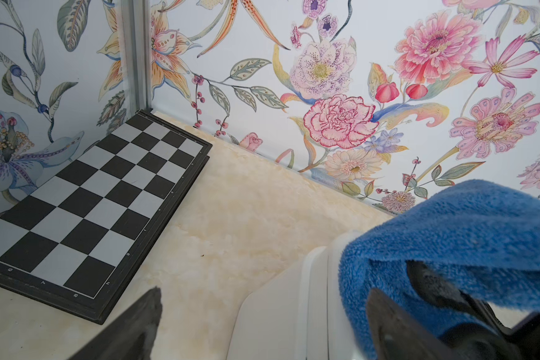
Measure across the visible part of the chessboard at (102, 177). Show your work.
True size ≈ 31.2 cm
Edge pixels: (26, 296), (144, 112)
Apparent size = √((144 − 26)² + (296 − 112)²) = 219 px
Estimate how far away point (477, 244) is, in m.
0.095
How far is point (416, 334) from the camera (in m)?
0.069
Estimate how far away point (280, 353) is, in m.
0.162
